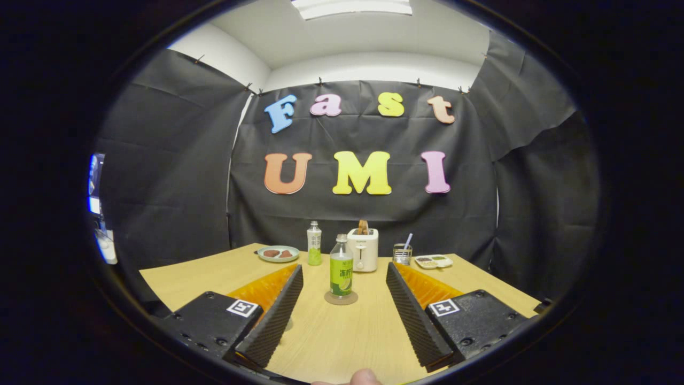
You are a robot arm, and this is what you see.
What is the distance between the camera and the pale green plate seen at (278, 254) in metres? Reply in plain English.

From the look of it, the pale green plate seen at (278, 254) is 0.751 m from the camera.

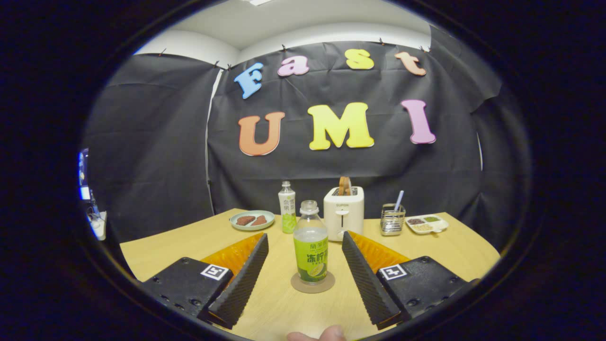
What is the distance between the camera and the round coaster seen at (312, 284) in metres? Reply in plain English.

From the look of it, the round coaster seen at (312, 284) is 0.241 m from the camera.

